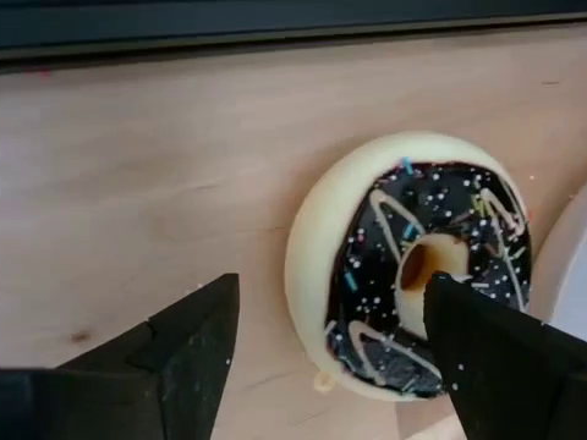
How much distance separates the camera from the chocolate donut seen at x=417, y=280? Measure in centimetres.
12.6 centimetres or so.
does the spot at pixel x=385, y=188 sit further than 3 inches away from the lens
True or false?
true
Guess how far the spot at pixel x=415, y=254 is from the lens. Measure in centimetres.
The spot at pixel x=415, y=254 sits about 12.3 centimetres away.
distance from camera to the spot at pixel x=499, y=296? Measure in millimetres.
119 millimetres.
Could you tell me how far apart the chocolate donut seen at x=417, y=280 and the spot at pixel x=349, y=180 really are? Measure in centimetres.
4.6 centimetres or so.
